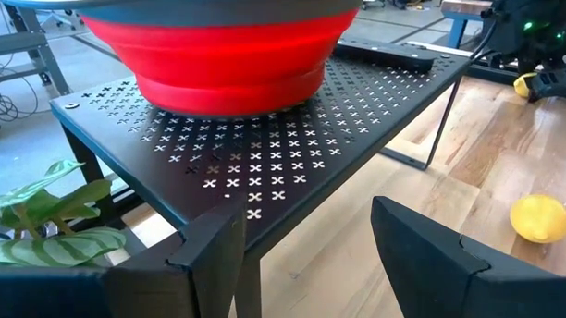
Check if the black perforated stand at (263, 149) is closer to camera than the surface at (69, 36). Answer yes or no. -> yes
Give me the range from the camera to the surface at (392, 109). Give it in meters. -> approximately 0.222 meters
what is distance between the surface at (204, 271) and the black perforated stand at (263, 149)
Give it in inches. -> approximately 4.7 inches
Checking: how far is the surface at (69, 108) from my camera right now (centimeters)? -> approximately 22.9 centimeters
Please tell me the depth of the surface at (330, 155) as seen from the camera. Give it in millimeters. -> approximately 176 millimeters
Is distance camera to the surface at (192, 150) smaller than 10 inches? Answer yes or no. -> yes
